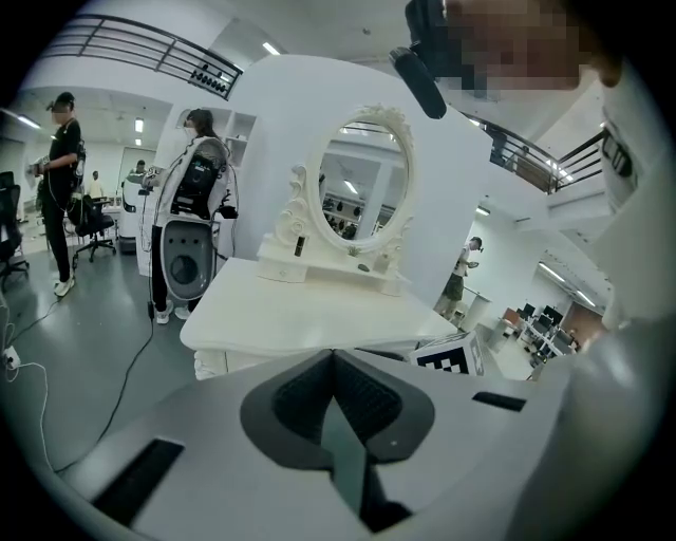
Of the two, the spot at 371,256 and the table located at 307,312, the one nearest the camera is the table located at 307,312.
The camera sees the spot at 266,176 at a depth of 143 cm.
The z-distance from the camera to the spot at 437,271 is 98 cm.
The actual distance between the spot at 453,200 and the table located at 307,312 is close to 112 cm.
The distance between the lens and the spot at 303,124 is 122 cm.
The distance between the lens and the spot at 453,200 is 86 cm.
